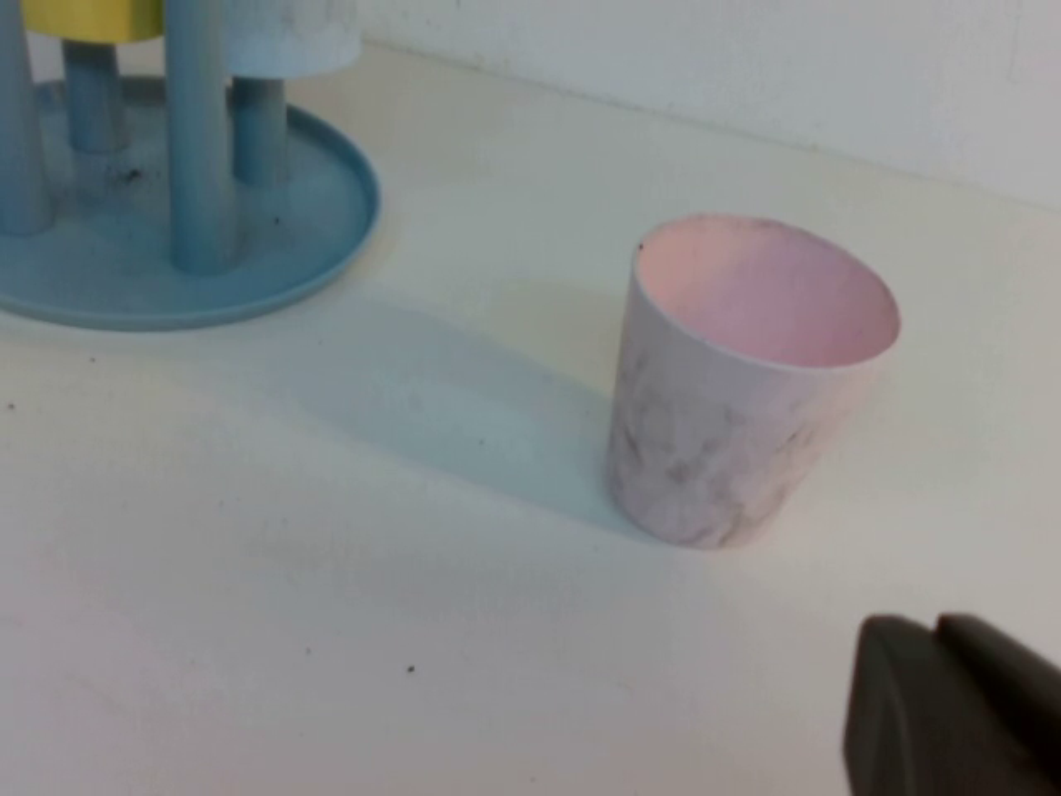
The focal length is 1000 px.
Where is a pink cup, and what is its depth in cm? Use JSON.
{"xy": [760, 330], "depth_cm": 35.2}
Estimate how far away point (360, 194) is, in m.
0.462
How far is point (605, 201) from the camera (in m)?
0.503
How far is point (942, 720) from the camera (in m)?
0.091
